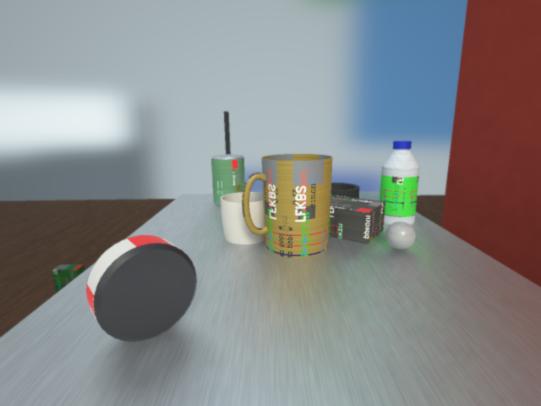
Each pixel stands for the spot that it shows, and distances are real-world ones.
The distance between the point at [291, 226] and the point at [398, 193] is 240 mm.
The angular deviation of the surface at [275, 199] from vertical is 1 degree.
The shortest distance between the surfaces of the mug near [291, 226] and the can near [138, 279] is 140 mm.
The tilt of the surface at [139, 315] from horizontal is 90 degrees.
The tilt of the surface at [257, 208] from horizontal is 90 degrees.
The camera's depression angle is 14 degrees.
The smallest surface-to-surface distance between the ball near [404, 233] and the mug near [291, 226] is 82 mm.
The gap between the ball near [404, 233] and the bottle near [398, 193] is 95 mm.
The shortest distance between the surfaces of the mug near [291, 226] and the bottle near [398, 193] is 151 mm.
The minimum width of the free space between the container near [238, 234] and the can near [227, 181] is 166 mm.
